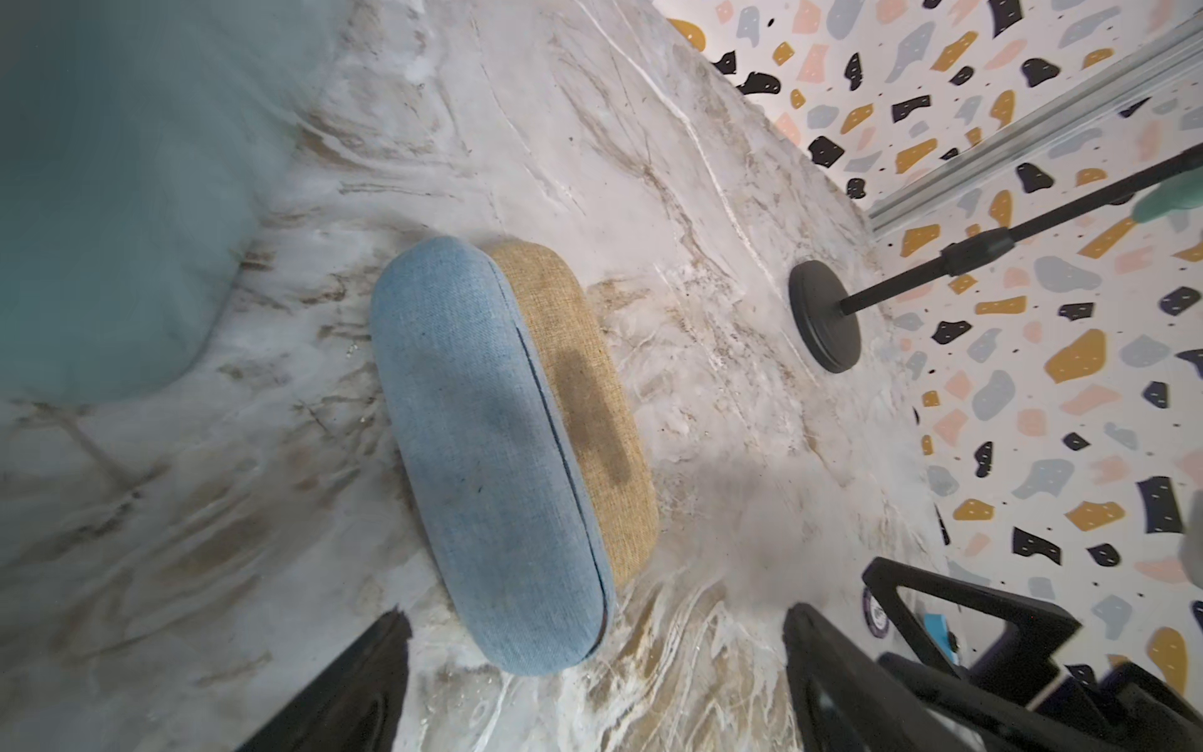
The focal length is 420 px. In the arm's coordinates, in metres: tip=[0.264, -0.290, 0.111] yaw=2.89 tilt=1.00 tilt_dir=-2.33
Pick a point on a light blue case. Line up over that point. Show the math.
Light blue case: pixel (495, 454)
Spot straight below the gripper: (470, 604)
Gap right in the image ≈ -0.003 m
Gap up in the image ≈ 0.046 m
Image right, in the arm's axes = (cos(yaw), sin(yaw)) = (cos(2.89), sin(2.89)) = (-0.969, 0.249)
Image up, in the arm's axes = (-sin(yaw), cos(yaw)) = (-0.249, -0.969)
Move = gap right × image right + gap up × image up = -0.003 × (-0.969, 0.249) + 0.046 × (-0.249, -0.969) = (-0.009, -0.045) m
Goal = tip + move = (0.264, -0.290) + (-0.009, -0.045) = (0.255, -0.335) m
Distance to move = √((-0.009)² + (-0.045)²) = 0.046 m
Already lined up (within 0.02 m)? 0.046 ≥ 0.02, so no
